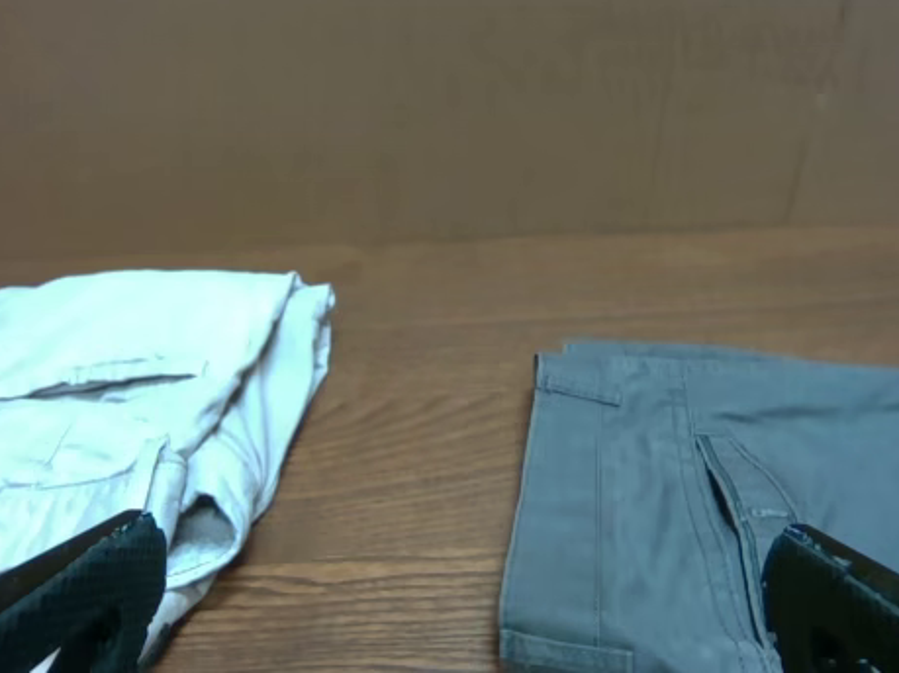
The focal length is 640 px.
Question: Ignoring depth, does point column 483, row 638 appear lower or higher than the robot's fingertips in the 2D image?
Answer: lower

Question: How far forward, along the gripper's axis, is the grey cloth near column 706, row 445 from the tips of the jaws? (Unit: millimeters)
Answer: about 209 millimeters

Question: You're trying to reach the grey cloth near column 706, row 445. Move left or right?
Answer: right

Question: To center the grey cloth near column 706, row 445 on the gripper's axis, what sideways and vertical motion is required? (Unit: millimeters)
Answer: right: 127 millimeters / down: 138 millimeters

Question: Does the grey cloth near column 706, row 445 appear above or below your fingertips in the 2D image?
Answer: above

